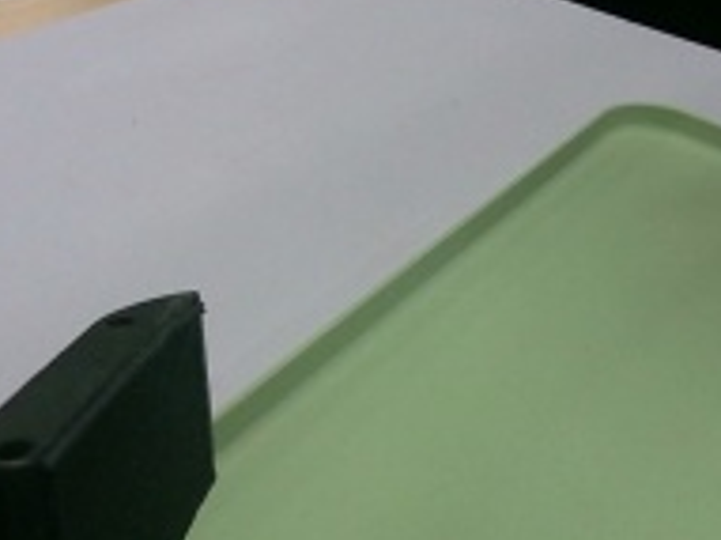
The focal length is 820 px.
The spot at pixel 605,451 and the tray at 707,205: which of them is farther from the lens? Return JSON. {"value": "tray at 707,205"}
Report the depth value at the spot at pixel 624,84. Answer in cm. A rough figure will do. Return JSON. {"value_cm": 48}
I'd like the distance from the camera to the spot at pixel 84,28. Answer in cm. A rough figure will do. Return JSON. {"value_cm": 50}
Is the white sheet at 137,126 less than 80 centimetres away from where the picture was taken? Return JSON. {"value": true}
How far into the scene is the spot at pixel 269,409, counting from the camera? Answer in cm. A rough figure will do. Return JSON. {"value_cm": 27}
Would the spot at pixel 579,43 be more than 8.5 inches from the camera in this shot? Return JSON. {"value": true}
